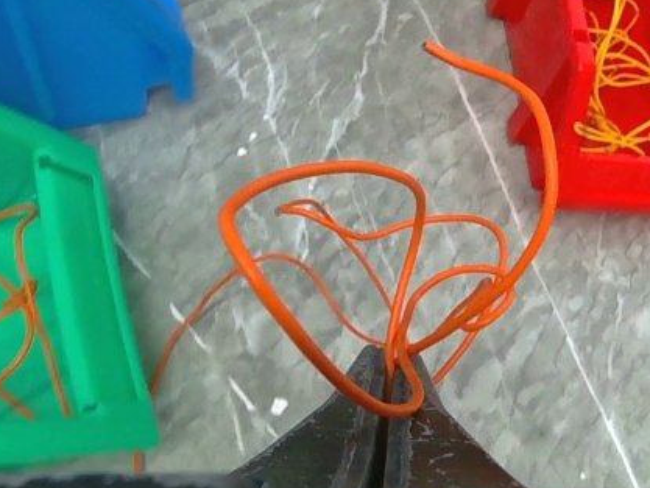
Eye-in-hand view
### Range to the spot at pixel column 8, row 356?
about 26.5 cm

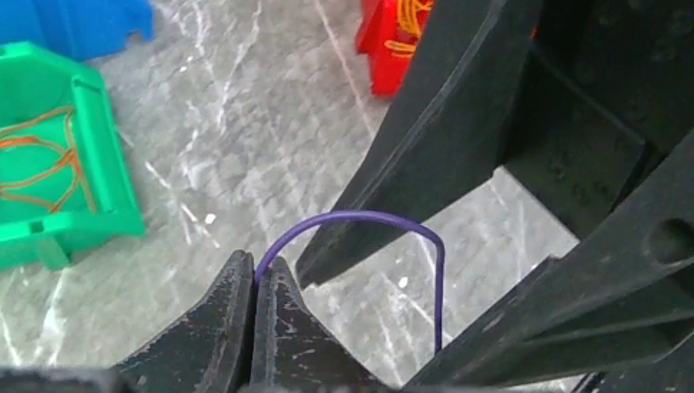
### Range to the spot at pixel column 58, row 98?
about 40.0 cm

